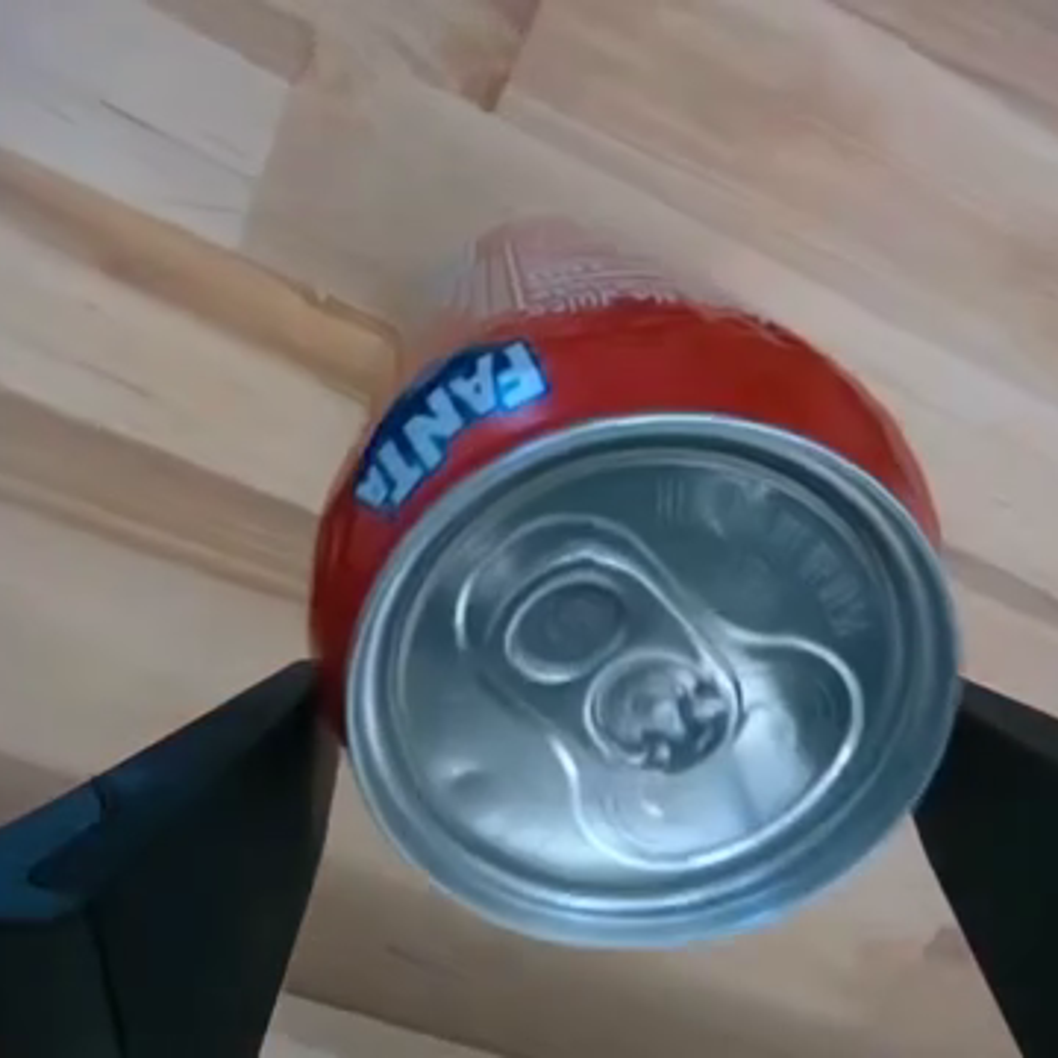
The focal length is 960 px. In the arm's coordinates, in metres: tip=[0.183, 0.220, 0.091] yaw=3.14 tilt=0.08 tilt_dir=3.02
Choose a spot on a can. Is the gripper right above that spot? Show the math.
Can: at (636, 650)
Going straight down, the gripper lands at: (619, 703)
Offset right in the picture ≈ -0.002 m
Offset up in the picture ≈ 0.018 m
Picture right, in the arm's axes = (cos(yaw), sin(yaw)) = (cos(3.14), sin(3.14)) = (-1.000, 0.002)
Picture up, in the arm's axes = (-sin(yaw), cos(yaw)) = (-0.002, -1.000)
Move = offset right * picture right + offset up * picture up = -0.002 * (-1.000, 0.002) + 0.018 * (-0.002, -1.000) = (0.002, -0.018) m
Goal = tip + move = (0.183, 0.220) + (0.002, -0.018) = (0.185, 0.202) m
Distance to move = sqrt(0.002^2 + (-0.018)^2) = 0.018 m
Lined up (within 0.02 m)? 0.018 < 0.02, so yes
